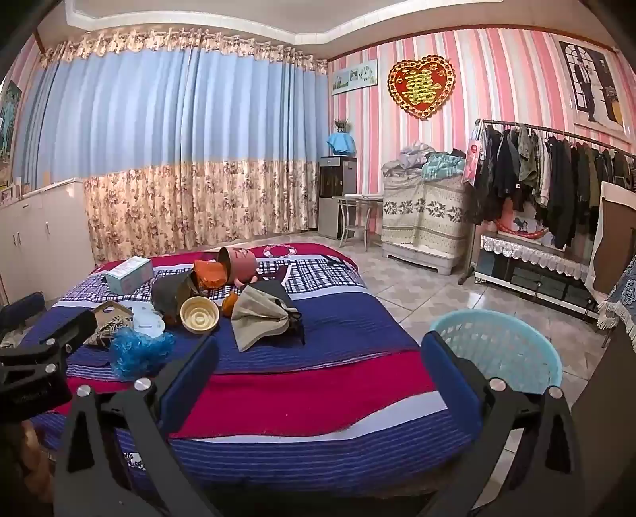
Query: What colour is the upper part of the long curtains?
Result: Light blue
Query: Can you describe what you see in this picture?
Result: I see a bedroom with an assortment of items piled on a bed, long curtains, a rack of clothes, a basket on the tiled floor, and robot grippers in the foreground.
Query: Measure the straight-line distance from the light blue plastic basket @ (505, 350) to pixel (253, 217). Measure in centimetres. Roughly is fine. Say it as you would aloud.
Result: Two hundred seventy-six centimetres.
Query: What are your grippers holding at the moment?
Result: My grippers don't appear to be holding anything.
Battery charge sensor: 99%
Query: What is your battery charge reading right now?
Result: My battery charge reads 99%.
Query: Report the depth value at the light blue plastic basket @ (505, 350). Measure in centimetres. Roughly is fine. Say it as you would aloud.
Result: Thirty-five centimetres.
